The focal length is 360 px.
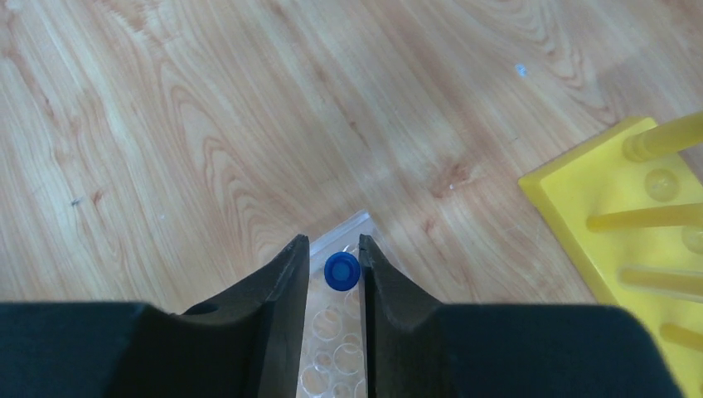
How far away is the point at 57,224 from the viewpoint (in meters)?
0.224

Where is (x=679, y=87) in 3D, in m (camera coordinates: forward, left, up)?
(0.208, -0.195, 0.064)

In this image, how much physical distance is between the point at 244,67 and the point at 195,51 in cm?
3.6

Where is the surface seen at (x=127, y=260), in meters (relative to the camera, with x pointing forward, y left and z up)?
(0.218, 0.136, -0.039)

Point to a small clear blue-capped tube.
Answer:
(341, 271)

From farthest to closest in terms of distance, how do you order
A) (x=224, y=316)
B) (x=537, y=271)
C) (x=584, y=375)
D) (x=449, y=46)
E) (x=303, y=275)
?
(x=449, y=46) > (x=537, y=271) > (x=303, y=275) > (x=224, y=316) > (x=584, y=375)

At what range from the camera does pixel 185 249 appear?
0.710 ft

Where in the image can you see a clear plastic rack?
(332, 332)

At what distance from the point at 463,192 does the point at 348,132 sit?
7.8 centimetres

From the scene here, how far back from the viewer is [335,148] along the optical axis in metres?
0.218

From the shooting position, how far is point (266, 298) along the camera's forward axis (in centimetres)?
8.2

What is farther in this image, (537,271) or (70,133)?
(70,133)

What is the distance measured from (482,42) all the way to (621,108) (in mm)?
90

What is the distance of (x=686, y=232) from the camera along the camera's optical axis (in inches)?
7.28

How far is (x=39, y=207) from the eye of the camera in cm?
22.6

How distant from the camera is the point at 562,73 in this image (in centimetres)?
21.4

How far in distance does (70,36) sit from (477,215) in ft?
0.957

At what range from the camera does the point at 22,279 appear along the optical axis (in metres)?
0.221

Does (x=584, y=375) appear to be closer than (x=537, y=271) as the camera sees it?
Yes
